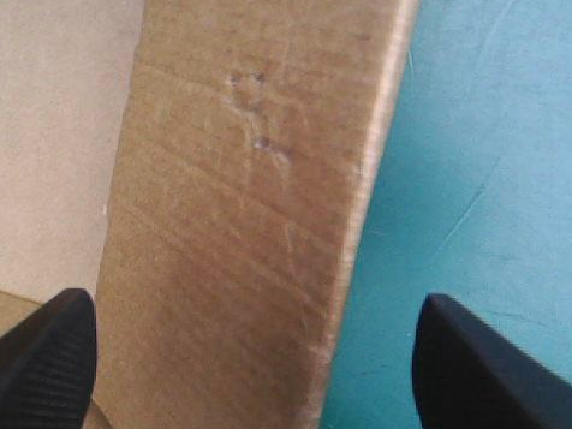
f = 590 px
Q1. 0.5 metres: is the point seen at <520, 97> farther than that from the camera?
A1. No.

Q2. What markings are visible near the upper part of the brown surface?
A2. There are a few small dark dents or scuffs close together.

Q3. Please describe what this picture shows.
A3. The picture shows a close view of a brown, cardboard-like object against a blue surface, with two dark gripper tips at the lower edges.

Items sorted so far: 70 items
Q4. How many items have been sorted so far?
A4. 70 items

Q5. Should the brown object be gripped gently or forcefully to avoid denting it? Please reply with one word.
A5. Gently

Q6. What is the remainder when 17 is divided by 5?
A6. The remainder is 2.

